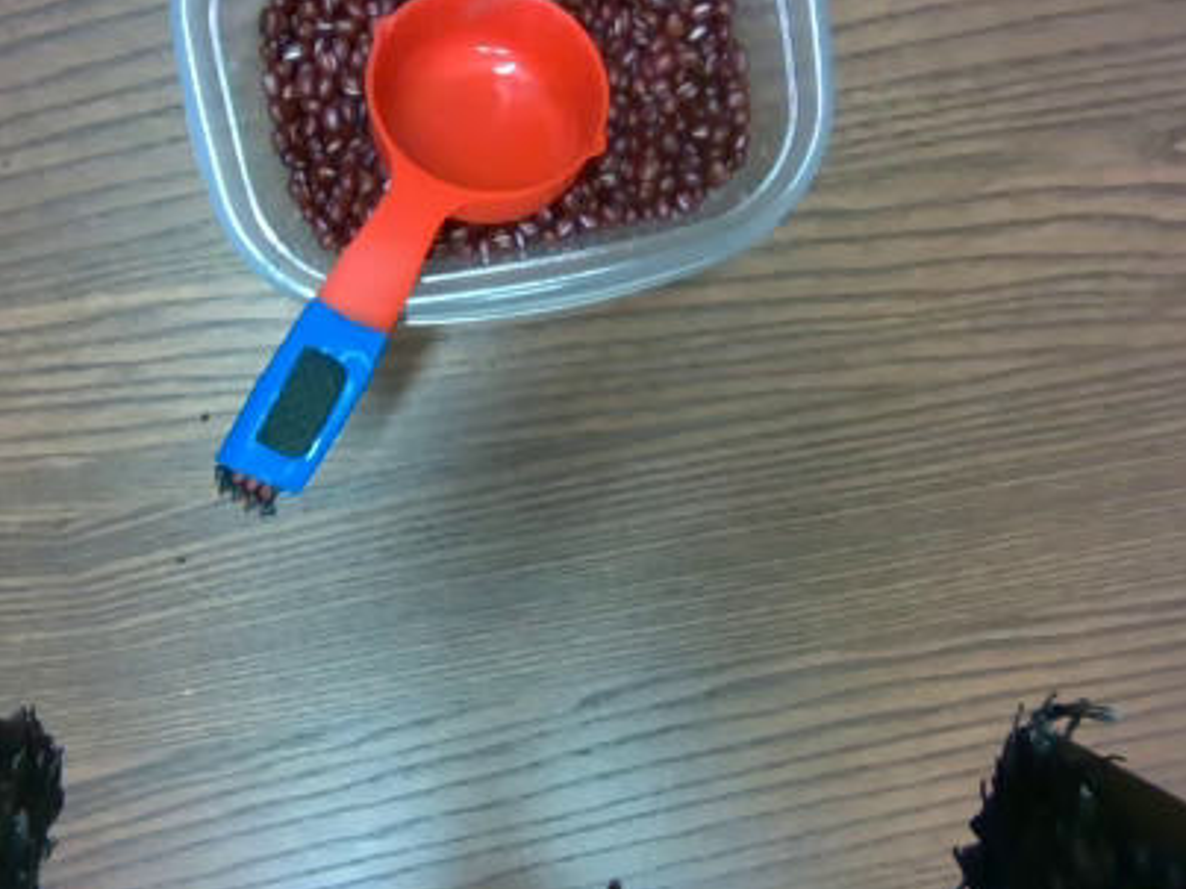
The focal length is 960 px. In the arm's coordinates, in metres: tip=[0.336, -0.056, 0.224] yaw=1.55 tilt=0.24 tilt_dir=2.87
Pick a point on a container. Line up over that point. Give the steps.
Container: at (489, 292)
Where the gripper would land: (492, 394)
Gap right in the image ≈ -0.002 m
Gap up in the image ≈ 0.038 m
Image right, in the arm's axes = (cos(yaw), sin(yaw)) = (cos(1.55), sin(1.55)) = (0.021, 1.000)
Image up, in the arm's axes = (-sin(yaw), cos(yaw)) = (-1.000, 0.021)
Move = gap right * image right + gap up * image up = -0.002 * (0.021, 1.000) + 0.038 * (-1.000, 0.021) = (-0.038, -0.001) m
Target = tip + move = (0.336, -0.056) + (-0.038, -0.001) = (0.298, -0.057) m
Length of the move = sqrt((-0.038)^2 + (-0.001)^2) = 0.038 m
Already lined up (within 0.02 m)? 0.038 >= 0.02, so no
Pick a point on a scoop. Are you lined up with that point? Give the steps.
Scoop: at (484, 78)
Where the gripper would land: (492, 394)
Gap right in the image ≈ -0.003 m
Gap up in the image ≈ 0.096 m
Image right, in the arm's axes = (cos(yaw), sin(yaw)) = (cos(1.55), sin(1.55)) = (0.021, 1.000)
Image up, in the arm's axes = (-sin(yaw), cos(yaw)) = (-1.000, 0.021)
Move = gap right * image right + gap up * image up = -0.003 * (0.021, 1.000) + 0.096 * (-1.000, 0.021) = (-0.096, -0.001) m
Target = tip + move = (0.336, -0.056) + (-0.096, -0.001) = (0.240, -0.057) m
Length of the move = sqrt((-0.096)^2 + (-0.001)^2) = 0.096 m
Lined up (within 0.02 m)? 0.096 >= 0.02, so no
